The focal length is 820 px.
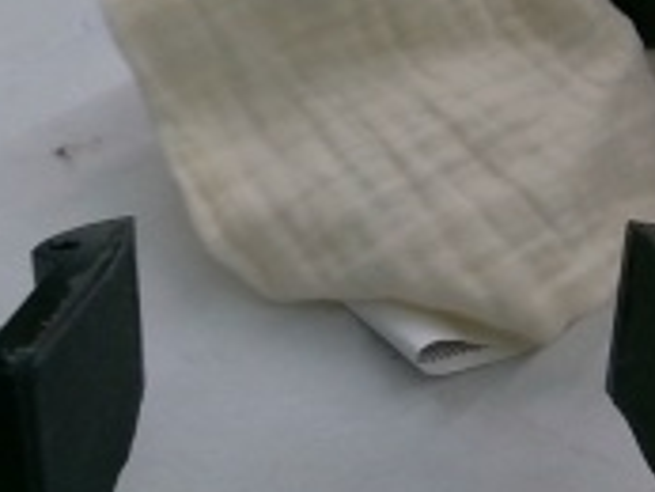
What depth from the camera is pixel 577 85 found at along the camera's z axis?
19.9 cm

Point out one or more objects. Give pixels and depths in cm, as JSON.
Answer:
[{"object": "white tag", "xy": [433, 342], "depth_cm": 18.0}, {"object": "cloth", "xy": [403, 85], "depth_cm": 19.6}]

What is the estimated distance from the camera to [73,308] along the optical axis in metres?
0.082

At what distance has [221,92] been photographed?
193mm

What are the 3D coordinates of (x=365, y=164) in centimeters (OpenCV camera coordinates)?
(0.8, -1.8, 18.6)

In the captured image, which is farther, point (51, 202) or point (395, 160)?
point (51, 202)

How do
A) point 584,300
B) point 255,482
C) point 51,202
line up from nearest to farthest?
point 255,482
point 584,300
point 51,202

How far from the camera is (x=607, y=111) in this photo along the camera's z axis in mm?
198

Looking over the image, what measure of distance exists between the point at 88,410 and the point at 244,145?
11.5 centimetres

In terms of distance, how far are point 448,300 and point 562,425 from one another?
0.116ft

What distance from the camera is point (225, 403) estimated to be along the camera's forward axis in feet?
0.571

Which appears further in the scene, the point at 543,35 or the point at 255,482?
the point at 543,35

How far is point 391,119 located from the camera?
19.1cm

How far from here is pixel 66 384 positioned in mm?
78

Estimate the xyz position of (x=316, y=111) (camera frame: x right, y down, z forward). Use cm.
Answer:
(-0.3, -3.2, 19.3)

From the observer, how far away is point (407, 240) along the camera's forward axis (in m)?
0.178

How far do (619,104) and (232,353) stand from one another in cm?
11.0

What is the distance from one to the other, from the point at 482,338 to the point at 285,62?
0.078 metres
